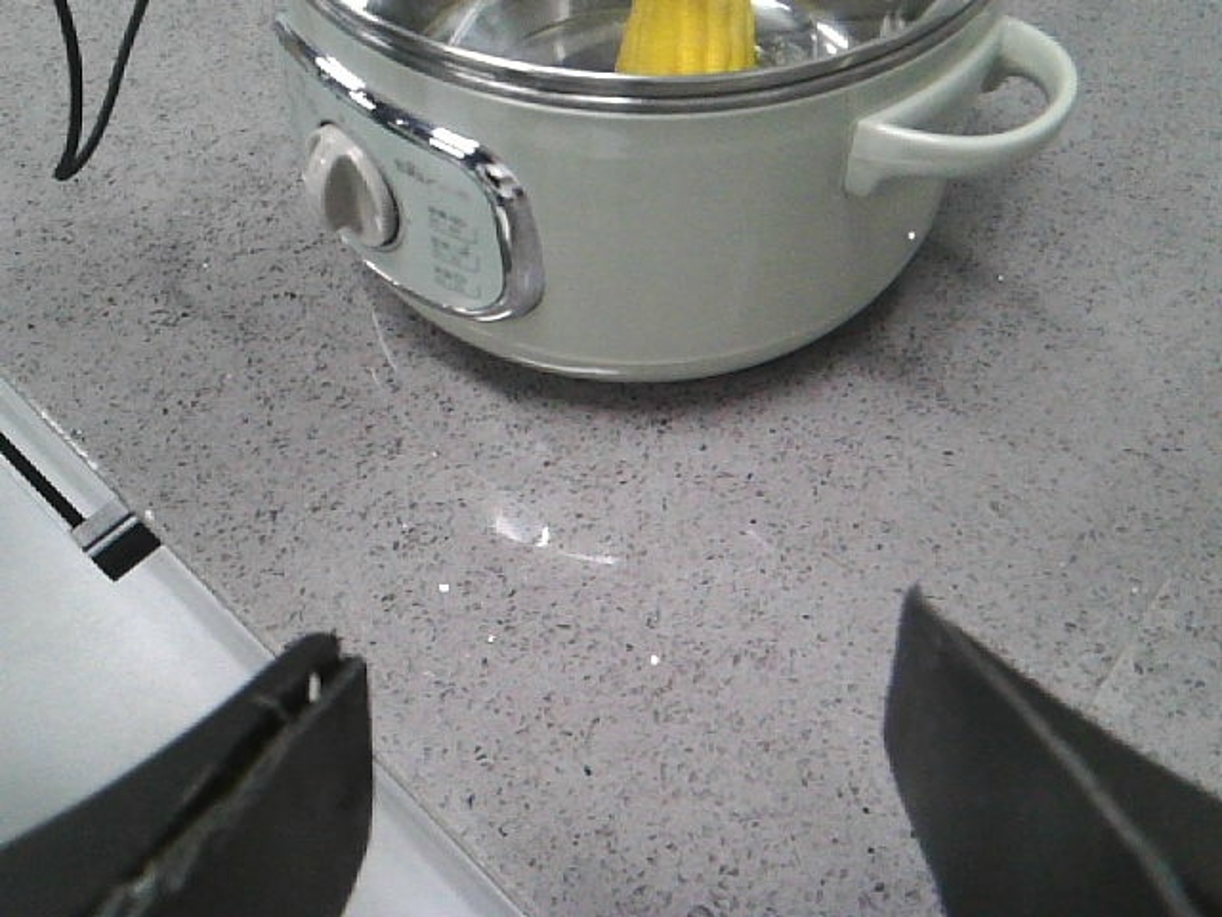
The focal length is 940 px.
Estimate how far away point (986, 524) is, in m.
0.33
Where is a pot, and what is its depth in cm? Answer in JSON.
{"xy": [592, 220], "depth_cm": 26.7}
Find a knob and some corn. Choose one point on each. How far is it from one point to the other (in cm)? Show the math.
Knob: pixel (350, 195), depth ≈ 29.0 cm
Corn: pixel (673, 37), depth ≈ 32.8 cm
Offset in the image plane ≈ 12.0 cm
Depth offset = 32.8 - 29.0 = 3.8 cm
Distance = sqrt(offset in the image plane^2 + depth offset^2) = sqrt(12.0^2 + 3.8^2) = 12.6 cm
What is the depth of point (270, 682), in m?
0.10
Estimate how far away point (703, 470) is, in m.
0.34
